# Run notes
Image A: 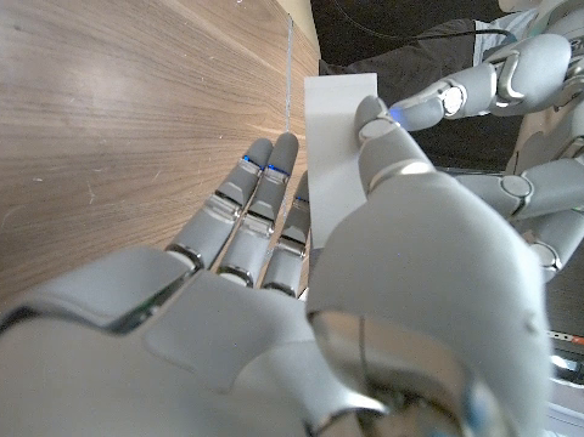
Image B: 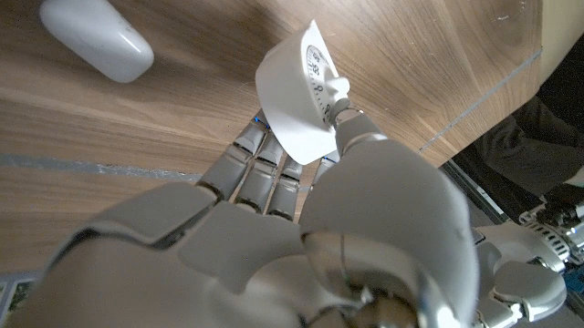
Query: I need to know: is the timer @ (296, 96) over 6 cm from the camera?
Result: yes
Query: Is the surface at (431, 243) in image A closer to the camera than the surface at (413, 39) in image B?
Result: yes
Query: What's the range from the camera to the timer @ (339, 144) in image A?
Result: 12.5 cm
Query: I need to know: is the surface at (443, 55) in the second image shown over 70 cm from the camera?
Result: no
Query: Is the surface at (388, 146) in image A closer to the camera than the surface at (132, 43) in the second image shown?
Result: yes
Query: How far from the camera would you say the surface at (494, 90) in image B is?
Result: 46.9 cm
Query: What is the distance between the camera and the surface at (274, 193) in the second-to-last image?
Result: 13.0 cm
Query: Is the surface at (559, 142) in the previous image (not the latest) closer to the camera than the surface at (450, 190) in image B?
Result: no
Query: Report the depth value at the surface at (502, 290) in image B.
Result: 19.5 cm
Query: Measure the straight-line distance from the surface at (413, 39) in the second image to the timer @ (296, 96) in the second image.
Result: 26.8 cm
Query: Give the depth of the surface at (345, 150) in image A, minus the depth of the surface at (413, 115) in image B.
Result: -29.7 cm
